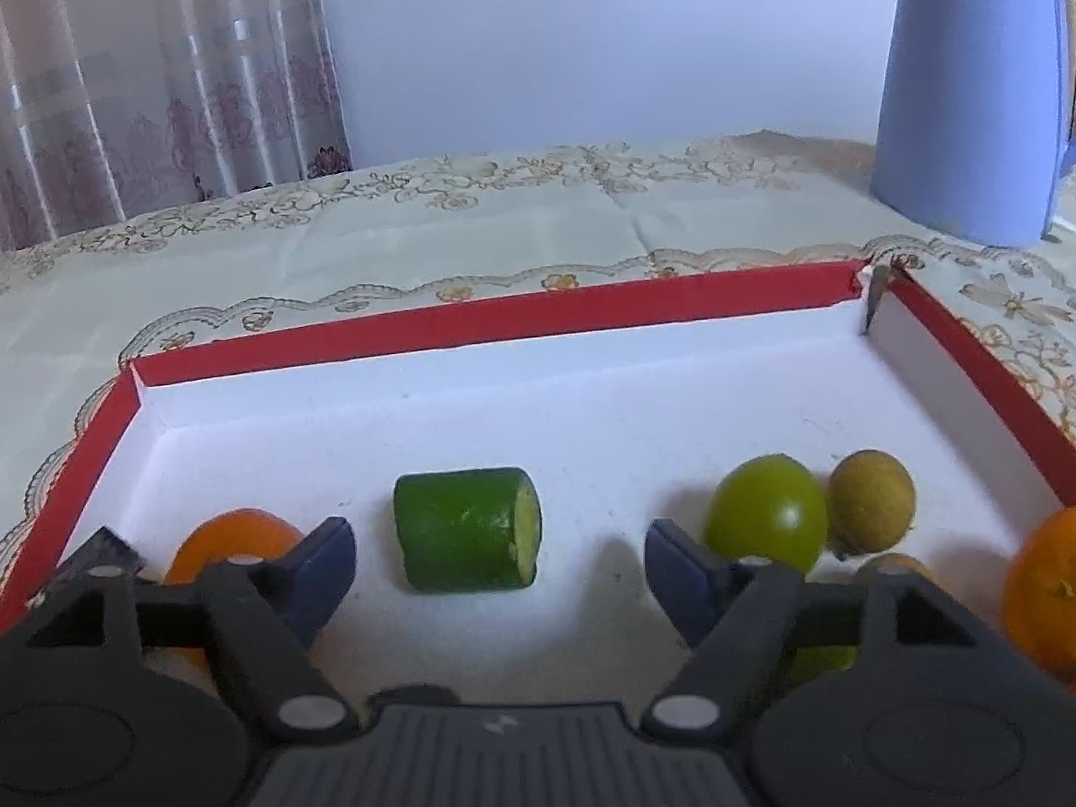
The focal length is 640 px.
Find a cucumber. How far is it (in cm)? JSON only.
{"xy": [469, 528], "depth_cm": 15.1}
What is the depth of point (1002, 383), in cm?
16.8
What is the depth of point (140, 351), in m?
0.302
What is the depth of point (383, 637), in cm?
15.6
